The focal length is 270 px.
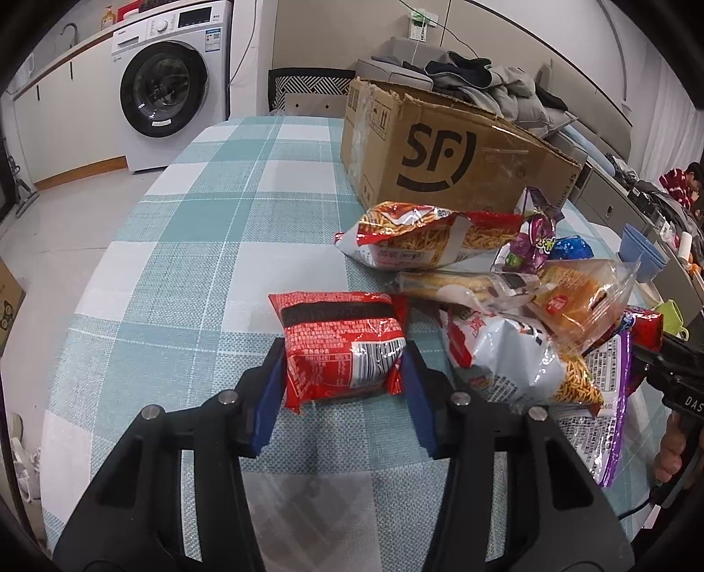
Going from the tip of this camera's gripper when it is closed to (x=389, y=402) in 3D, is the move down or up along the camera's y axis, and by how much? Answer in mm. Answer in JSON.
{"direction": "down", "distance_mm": 34}

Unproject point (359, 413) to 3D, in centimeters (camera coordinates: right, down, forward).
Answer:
(0.8, 7.1, 12.8)

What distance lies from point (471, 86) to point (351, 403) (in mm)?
1482

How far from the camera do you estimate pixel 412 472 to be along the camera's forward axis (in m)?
0.108

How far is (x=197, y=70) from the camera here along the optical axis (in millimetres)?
851

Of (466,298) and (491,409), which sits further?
(466,298)

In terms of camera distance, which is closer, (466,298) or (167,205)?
(466,298)

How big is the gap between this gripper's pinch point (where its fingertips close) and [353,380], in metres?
0.022

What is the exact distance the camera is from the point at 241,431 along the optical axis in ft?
0.205

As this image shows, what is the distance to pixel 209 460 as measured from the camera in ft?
0.156

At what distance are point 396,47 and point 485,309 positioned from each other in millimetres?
1891

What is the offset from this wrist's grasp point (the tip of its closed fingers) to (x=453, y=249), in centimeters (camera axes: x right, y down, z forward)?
(5.7, -4.8, 0.2)

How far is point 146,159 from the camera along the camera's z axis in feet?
3.836

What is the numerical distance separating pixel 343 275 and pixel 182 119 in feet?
4.580

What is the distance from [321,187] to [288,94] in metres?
1.731

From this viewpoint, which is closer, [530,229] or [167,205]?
[530,229]

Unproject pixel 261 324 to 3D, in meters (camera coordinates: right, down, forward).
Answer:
(-0.049, 0.029, 0.156)

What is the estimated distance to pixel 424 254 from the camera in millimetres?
132

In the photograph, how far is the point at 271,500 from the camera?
0.298 feet

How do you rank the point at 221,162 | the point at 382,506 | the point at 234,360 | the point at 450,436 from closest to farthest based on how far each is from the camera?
1. the point at 450,436
2. the point at 382,506
3. the point at 234,360
4. the point at 221,162

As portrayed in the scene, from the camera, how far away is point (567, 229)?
1.069ft

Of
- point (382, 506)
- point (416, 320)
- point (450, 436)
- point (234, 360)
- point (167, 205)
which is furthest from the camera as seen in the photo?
point (167, 205)

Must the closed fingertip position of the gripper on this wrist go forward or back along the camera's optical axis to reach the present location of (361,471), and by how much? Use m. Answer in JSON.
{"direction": "back", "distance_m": 0.023}

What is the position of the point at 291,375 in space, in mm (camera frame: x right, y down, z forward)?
(-21, 41, 105)

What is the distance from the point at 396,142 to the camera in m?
0.160

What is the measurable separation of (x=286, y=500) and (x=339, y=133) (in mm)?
450

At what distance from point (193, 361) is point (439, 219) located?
149mm
